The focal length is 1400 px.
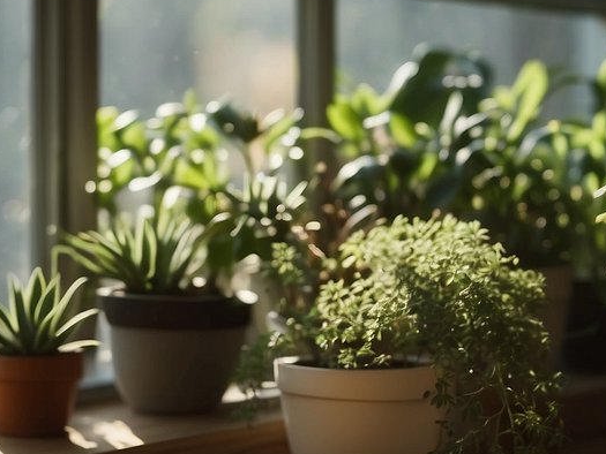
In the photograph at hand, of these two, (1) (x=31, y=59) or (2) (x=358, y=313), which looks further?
(1) (x=31, y=59)

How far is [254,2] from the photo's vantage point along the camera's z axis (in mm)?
3283

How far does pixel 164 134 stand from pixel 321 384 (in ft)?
2.61

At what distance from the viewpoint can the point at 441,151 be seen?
3235mm

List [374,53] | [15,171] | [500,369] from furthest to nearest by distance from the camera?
[374,53] → [15,171] → [500,369]

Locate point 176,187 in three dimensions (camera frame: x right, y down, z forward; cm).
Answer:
(-28, -9, 304)

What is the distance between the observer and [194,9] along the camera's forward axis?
3.17m

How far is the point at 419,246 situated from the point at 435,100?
34.2 inches

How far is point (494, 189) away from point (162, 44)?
83 centimetres

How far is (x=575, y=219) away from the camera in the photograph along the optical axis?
132 inches

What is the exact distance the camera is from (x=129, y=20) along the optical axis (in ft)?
9.99

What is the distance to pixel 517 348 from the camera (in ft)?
7.80

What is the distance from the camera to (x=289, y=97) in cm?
337

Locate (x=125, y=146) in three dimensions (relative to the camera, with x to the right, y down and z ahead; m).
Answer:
(-0.38, -0.17, 2.97)

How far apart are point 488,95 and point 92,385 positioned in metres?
1.15

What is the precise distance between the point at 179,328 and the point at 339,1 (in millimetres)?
1107

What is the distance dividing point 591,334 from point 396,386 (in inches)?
45.7

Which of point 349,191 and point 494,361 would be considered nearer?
point 494,361

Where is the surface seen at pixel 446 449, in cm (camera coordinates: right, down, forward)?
(24, 37, 235)

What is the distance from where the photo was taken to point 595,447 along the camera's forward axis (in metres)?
3.15

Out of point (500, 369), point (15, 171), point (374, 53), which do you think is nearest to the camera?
point (500, 369)

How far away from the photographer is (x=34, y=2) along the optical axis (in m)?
2.92

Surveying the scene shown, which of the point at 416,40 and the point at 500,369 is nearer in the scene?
the point at 500,369
